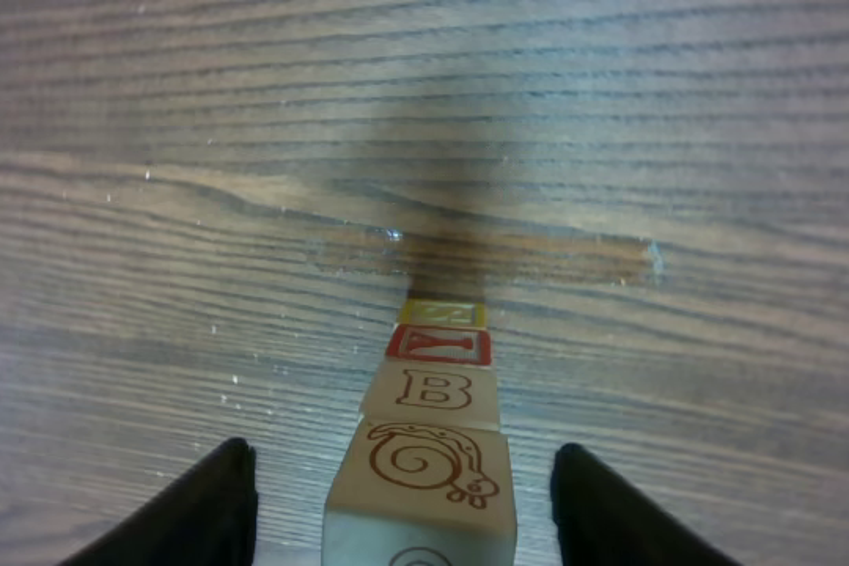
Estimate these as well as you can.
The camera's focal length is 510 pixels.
Stretching a string straight from the camera to each, which of the snail cube at <418, 510> or the yellow-printed cube at <437, 313> needs more string?
the yellow-printed cube

With two side-by-side cameras at this spot, which would have the bigger pixel offset between views: the snail cube at <418, 510> or the yellow-printed cube at <437, 313>?
the snail cube

